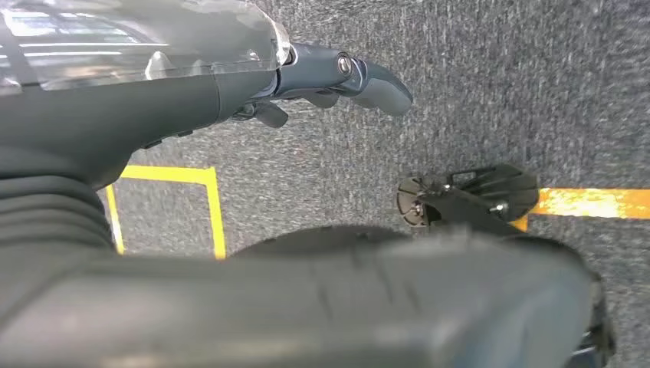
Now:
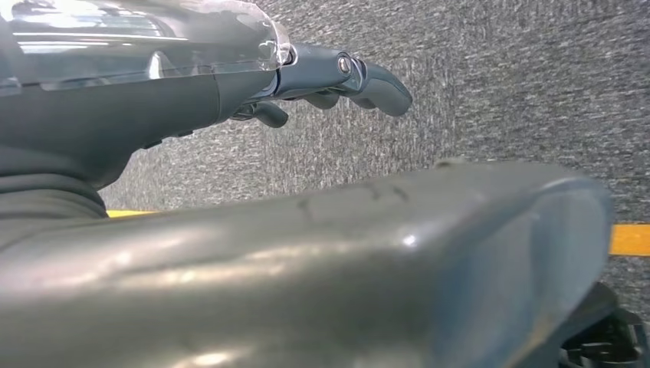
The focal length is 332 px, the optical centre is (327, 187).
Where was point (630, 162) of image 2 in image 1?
out of view
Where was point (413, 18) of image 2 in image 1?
out of view
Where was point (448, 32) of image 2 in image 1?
out of view
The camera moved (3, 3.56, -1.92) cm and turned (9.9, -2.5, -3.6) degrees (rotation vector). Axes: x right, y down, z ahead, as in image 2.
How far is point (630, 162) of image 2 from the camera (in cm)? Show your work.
In image 1: out of view, so can't triangulate
Depth by eye ≈ 17.7 cm
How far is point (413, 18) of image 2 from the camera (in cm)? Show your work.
In image 1: out of view, so can't triangulate
Depth by eye ≈ 23.6 cm
